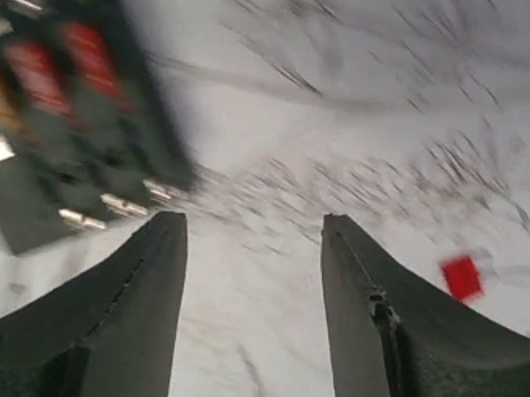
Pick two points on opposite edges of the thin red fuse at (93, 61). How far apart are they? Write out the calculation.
Real span ~ 2.2 cm
Edges: (77, 23), (108, 97)
Span in the image = sqrt((108 - 77)**2 + (97 - 23)**2) = 80 px
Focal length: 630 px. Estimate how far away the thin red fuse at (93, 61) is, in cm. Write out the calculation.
Depth = focal length * real span / span in the image = 630 * 2.2 / 80 = 17.3 cm
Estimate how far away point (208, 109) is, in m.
0.21
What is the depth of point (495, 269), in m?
0.24
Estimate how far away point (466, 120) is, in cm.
21.8
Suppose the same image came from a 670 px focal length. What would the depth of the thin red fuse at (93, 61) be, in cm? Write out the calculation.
Depth = focal length * real span / span in the image = 670 * 2.2 / 80 = 18.4 cm
